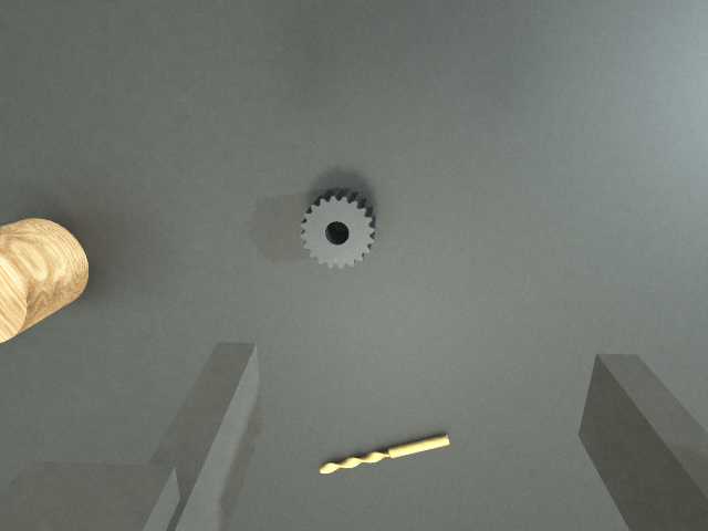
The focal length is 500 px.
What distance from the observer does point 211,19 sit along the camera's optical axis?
0.685ft

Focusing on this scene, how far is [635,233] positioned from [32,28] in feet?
0.92

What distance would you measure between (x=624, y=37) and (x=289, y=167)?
0.15 m

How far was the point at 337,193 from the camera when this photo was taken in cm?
21.4

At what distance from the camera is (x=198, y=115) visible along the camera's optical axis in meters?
0.22

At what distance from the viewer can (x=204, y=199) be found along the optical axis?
0.23 m

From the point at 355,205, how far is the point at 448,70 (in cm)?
6.9

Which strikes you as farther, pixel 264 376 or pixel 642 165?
pixel 264 376

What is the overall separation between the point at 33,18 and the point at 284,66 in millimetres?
111

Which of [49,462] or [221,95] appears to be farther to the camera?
[221,95]

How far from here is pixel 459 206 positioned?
0.738 feet

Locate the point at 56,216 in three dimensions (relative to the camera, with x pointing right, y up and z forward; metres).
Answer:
(-0.144, 0.024, 0.240)

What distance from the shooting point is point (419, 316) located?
0.24 m

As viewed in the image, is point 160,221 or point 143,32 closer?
point 143,32

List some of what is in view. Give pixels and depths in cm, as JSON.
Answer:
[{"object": "cylinder", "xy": [37, 272], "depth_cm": 21.2}, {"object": "gear", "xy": [333, 239], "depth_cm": 21.6}]

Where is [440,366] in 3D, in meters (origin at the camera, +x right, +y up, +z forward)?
(0.044, -0.051, 0.250)

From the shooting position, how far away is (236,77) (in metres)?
0.21

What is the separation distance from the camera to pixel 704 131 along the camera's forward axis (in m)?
0.21
